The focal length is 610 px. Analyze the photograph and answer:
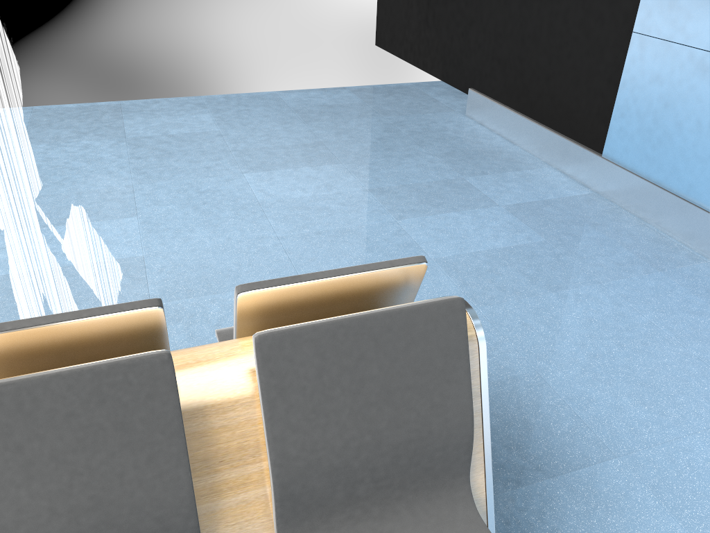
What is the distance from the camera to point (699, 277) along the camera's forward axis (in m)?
3.29

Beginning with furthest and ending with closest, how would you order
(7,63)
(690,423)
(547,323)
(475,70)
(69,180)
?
(475,70), (69,180), (547,323), (690,423), (7,63)

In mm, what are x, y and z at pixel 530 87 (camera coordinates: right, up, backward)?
(1520, 1556, -5340)

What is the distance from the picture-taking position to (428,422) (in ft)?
4.66

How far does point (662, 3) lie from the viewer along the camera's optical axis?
139 inches

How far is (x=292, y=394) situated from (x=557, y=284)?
7.29 feet

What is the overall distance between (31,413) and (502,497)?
1.48 m

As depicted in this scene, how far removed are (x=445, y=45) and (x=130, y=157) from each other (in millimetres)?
3700

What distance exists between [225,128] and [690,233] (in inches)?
140

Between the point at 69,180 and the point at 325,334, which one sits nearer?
the point at 325,334

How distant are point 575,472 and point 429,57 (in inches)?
226

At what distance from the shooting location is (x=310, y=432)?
132 cm

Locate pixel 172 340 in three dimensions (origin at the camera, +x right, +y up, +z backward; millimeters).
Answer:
(-795, -321, -2677)

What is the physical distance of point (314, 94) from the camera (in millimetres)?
6136

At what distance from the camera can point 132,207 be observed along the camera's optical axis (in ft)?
12.4

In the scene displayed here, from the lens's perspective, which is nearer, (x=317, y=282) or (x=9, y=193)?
(x=317, y=282)

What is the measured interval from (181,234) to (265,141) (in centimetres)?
164

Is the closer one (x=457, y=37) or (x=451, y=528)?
(x=451, y=528)

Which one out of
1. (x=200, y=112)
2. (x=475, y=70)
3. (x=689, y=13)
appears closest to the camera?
(x=689, y=13)

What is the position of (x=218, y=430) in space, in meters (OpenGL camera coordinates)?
(-0.30, -0.35, -1.33)

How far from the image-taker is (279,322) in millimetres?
1557

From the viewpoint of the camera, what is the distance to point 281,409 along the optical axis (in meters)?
1.30

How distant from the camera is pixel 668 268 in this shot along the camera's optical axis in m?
3.36
